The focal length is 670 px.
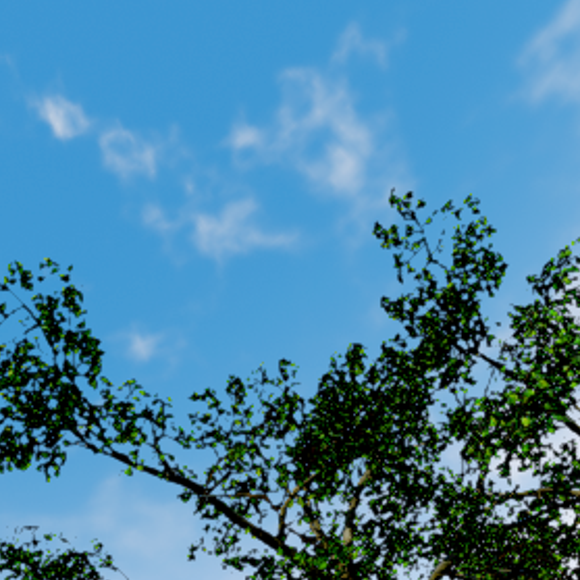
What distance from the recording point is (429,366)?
14461 millimetres

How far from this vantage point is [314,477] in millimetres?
14733

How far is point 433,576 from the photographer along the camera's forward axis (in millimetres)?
12607

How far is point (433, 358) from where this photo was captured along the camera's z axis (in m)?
15.0

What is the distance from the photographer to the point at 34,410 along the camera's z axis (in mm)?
11680

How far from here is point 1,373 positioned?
10494mm

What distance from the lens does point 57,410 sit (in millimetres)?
10849

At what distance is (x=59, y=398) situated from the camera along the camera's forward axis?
11029 millimetres
